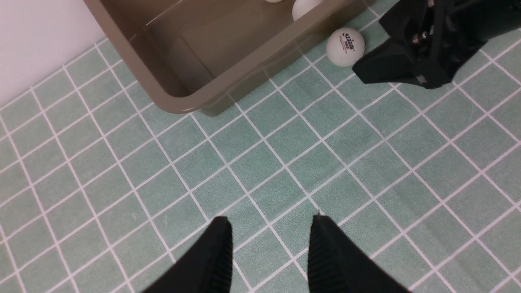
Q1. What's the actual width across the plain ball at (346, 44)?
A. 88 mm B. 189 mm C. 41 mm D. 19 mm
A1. C.

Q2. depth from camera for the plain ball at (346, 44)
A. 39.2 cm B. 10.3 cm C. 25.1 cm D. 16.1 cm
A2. A.

